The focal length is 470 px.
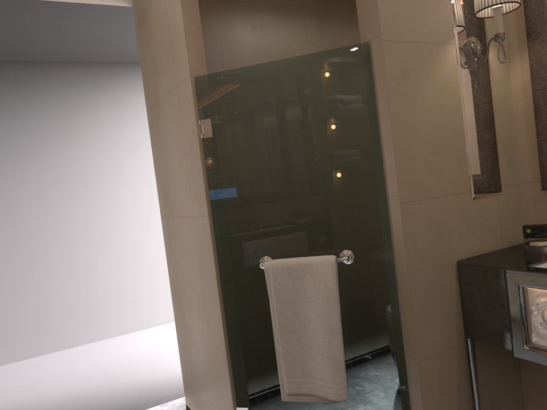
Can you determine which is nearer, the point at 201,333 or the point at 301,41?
the point at 201,333

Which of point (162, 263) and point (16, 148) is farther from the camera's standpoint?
point (162, 263)

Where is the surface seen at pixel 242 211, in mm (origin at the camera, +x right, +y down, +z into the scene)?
(-360, 77, 5453)

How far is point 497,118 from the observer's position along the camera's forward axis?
7.11ft

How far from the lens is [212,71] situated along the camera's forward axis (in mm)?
2856

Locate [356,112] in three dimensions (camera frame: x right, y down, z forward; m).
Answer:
(0.93, -1.04, 5.33)

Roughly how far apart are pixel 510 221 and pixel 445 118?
608 mm

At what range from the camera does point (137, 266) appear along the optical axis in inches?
185

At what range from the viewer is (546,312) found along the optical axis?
1.66 meters

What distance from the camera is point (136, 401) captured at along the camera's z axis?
120 inches

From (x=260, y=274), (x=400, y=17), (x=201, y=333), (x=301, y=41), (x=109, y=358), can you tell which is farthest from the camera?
(x=260, y=274)

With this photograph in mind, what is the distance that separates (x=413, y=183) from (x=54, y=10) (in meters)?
2.78

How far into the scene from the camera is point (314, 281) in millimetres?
1934

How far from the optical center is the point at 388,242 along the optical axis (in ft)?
14.2

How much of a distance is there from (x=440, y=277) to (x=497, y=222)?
1.40ft

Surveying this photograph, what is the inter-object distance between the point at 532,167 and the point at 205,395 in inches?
78.5

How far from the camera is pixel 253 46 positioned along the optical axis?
2.99 m

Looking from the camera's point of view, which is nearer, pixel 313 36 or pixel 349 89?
pixel 313 36

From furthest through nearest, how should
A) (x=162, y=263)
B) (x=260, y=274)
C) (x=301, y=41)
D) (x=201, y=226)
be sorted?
(x=260, y=274), (x=162, y=263), (x=301, y=41), (x=201, y=226)

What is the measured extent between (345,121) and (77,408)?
12.6 feet

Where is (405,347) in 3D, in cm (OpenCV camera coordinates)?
(54, 59, 195)

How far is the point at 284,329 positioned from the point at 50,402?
2.12 m

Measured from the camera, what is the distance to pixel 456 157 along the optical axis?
203 centimetres
